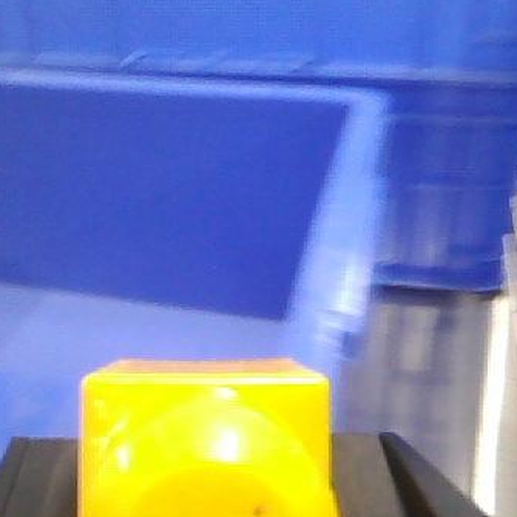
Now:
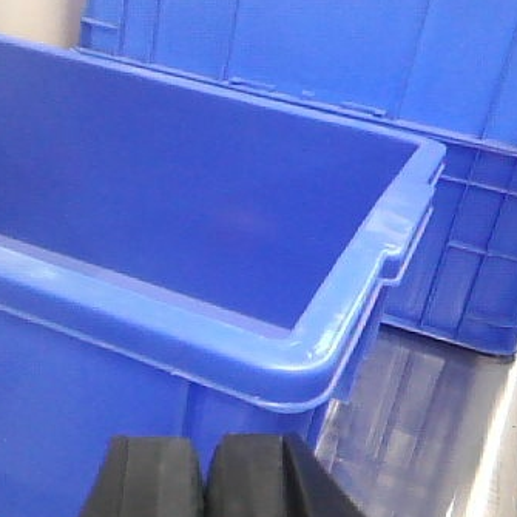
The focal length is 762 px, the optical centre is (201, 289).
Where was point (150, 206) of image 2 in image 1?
[76, 221]
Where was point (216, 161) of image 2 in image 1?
[134, 161]
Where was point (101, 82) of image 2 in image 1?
out of view
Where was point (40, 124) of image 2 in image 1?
out of view
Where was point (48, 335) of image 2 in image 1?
out of view
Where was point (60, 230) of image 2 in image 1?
out of view
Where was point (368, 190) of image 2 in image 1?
[308, 162]
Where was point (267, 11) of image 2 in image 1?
out of view
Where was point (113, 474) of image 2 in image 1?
on the gripper
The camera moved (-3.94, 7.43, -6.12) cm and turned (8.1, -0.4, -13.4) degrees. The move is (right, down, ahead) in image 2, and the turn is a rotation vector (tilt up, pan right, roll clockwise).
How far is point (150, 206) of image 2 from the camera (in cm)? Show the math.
In image 1: (76, 221)
Lens distortion: small
With the camera's turn undone = (76, 221) rotated by (-8.1, 0.4, 13.4) degrees = (89, 302)
Shift in y = 302 - 206 = 96 px
Pixels from centre = 302 - 289 = 13 px
Depth = (focal length · move down - pixels from centre · move ahead) / shift = (762 · 7.43 - 13 · (-6.12)) / 96 = (5661.66 - (-79.56)) / 96 = 5741.22 / 96 = 59.8 cm
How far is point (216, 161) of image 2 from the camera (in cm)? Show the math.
In image 1: (134, 161)
Lens distortion: small
With the camera's turn undone = (134, 161) rotated by (-8.1, 0.4, 13.4) degrees = (159, 258)
Shift in y = 258 - 161 = 97 px
Pixels from centre = 258 - 289 = -31 px
Depth = (focal length · move down - pixels from centre · move ahead) / shift = (762 · 7.43 - (-31) · (-6.12)) / 97 = (5661.66 - 189.72) / 97 = 5471.94 / 97 = 56.4 cm
